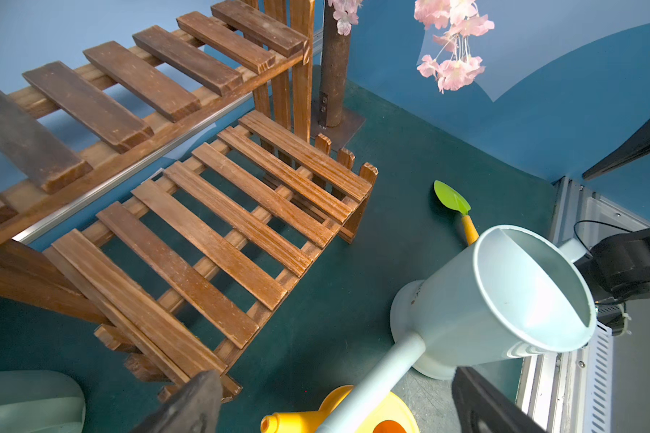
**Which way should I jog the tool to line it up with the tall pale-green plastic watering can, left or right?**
Right, as far as I can tell.

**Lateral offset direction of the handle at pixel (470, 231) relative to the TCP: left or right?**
I'd say right.

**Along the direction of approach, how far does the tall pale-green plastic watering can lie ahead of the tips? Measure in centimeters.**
Something like 12.5 cm.

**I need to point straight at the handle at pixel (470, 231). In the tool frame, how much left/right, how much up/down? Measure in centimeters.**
It's 25.0 cm to the right and 12.4 cm down.

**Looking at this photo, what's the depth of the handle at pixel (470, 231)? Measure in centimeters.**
Roughly 45.6 cm from the viewpoint.

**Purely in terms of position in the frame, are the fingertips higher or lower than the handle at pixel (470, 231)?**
The fingertips are lower in the frame.

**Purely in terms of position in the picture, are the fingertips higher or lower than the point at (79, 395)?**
The fingertips are higher in the picture.

